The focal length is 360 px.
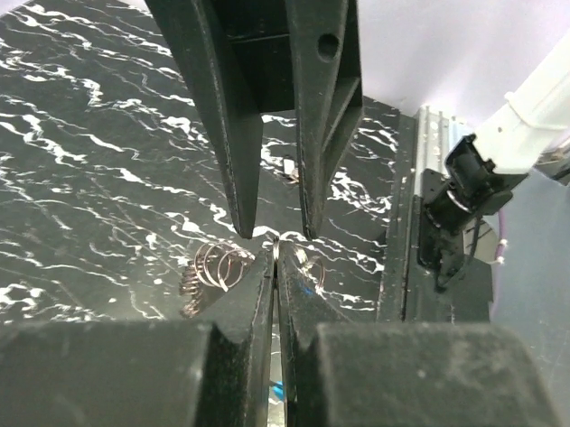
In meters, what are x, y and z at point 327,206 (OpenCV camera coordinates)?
(0.061, -0.010, 0.515)

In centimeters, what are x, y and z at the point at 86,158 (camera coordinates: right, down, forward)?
(-26.0, -7.2, 45.7)

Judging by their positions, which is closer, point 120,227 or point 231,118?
point 231,118

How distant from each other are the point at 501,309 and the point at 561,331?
0.295 feet

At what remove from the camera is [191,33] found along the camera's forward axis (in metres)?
0.138

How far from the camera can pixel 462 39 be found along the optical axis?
0.619 m

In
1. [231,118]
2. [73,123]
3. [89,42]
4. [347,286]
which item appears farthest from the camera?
[89,42]

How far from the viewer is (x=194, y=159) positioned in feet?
1.648

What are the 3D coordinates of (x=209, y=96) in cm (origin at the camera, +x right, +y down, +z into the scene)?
(-3.2, -5.0, 15.0)

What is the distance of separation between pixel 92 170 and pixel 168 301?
207 millimetres

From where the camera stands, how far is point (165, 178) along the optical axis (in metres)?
0.471

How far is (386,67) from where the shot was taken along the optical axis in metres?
0.687

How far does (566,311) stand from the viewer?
515mm

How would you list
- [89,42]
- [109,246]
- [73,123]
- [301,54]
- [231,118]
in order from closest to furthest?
[301,54]
[231,118]
[109,246]
[73,123]
[89,42]

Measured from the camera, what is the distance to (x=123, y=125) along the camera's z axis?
0.505 metres

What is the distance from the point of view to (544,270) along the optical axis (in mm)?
554

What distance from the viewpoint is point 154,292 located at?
1.247 feet

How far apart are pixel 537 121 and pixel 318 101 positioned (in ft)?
1.133

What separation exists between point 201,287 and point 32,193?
0.232m

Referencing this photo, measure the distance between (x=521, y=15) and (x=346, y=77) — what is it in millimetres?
591

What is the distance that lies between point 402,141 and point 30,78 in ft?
2.021

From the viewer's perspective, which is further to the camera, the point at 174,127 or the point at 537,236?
the point at 537,236

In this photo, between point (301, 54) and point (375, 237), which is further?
point (375, 237)
